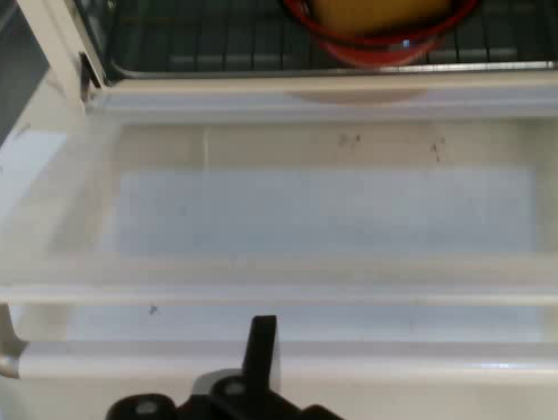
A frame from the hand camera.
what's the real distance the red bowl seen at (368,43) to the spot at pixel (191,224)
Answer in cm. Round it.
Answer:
19 cm
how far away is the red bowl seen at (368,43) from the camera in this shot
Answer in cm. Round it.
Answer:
49 cm
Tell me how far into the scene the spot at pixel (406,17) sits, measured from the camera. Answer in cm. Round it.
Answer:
52 cm
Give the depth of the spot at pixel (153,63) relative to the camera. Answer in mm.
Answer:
566 mm
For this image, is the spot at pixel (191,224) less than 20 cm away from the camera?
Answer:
no
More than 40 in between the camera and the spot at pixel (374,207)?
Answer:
no
